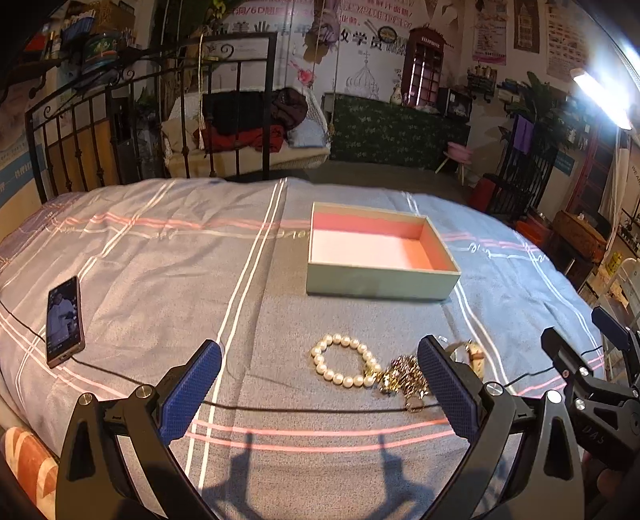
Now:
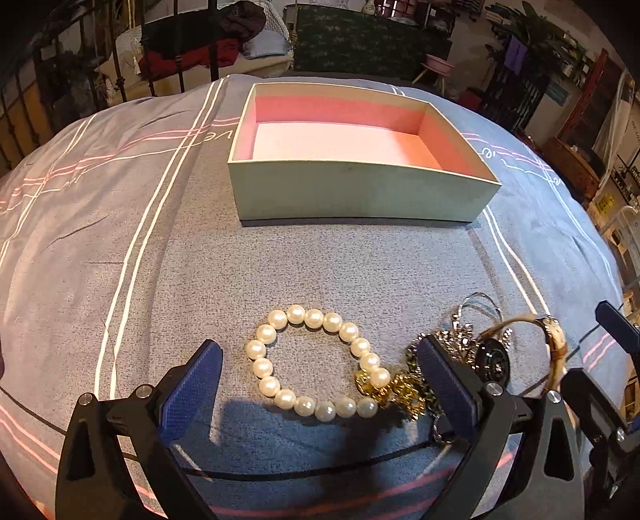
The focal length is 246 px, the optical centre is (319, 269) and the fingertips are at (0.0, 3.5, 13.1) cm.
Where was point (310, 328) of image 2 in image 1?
[343, 345]
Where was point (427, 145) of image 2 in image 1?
[424, 248]
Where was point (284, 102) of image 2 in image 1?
[332, 217]
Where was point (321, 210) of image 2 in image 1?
[353, 291]
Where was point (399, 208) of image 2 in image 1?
[397, 292]
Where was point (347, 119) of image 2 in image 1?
[373, 230]
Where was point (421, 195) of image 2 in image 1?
[411, 285]
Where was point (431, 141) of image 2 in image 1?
[426, 245]
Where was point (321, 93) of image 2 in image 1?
[356, 213]
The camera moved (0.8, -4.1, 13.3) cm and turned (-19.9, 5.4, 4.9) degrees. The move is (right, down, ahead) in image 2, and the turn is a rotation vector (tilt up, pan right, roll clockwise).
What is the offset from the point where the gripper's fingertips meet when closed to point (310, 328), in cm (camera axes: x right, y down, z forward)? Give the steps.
Same point in image 1: (343, 345)
Lens distortion: small
Corrected for the turn = (343, 345) rotated by (19.9, -5.4, -4.9) degrees = (322, 256)
Shift in y = 256 − 328 = -72 px
Pixels from centre = 256 − 269 = -13 px
Depth = (focal length × move down − pixels from centre × move ahead) / shift = (246 × (-4.1) − (-13) × 13.3) / (-72) = (-1008.6 − (-172.9)) / (-72) = -835.7 / (-72) = 11.6 cm
Right of the camera = (x − centre x) × depth / focal length = (310 − 319) × 11.6 / 246 = -0.4 cm
Down from the camera = (y − centre y) × depth / focal length = (328 − 269) × 11.6 / 246 = 2.8 cm
From the fingertips = (right, down, depth) − fingertips = (-0.4, 2.8, 11.6) − (0.0, 3.5, 13.1) = (-0.4, -0.7, -1.5) cm
If I closed now, would that point be between the fingertips? maybe
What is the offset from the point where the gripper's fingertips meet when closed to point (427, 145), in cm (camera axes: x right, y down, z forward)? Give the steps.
Same point in image 1: (424, 248)
Lens distortion: too large to triangulate
Estimated depth ≈ 24.3 cm
Right of the camera ≈ 12.7 cm
Down from the camera ≈ -14.6 cm
From the fingertips = (right, down, depth) − fingertips = (12.7, -14.6, 24.3) − (0.0, 3.5, 13.1) = (12.7, -18.1, 11.2) cm
If I closed now, would that point be between the fingertips? no
